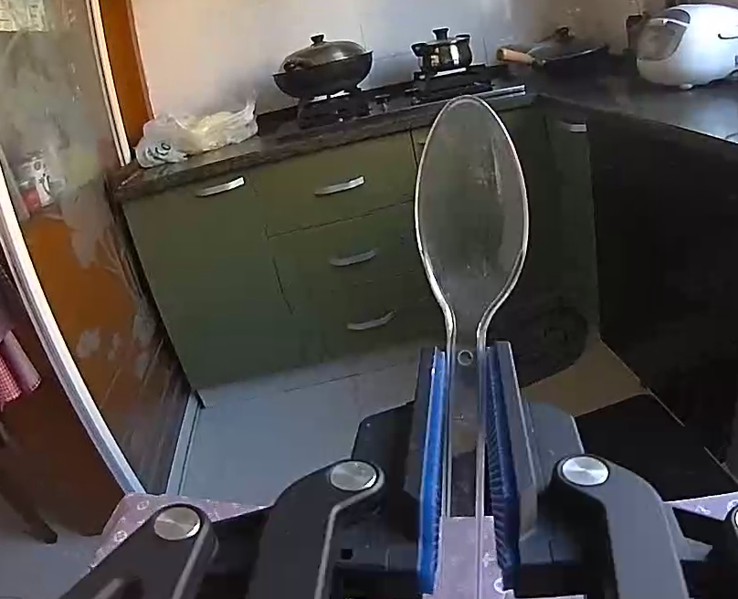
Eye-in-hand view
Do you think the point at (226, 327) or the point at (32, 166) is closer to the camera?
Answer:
point at (32, 166)
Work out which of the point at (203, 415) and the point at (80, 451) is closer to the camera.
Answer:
point at (80, 451)
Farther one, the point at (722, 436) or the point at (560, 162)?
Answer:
point at (560, 162)
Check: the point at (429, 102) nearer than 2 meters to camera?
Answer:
Yep
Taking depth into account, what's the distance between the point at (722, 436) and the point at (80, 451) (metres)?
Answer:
1.46
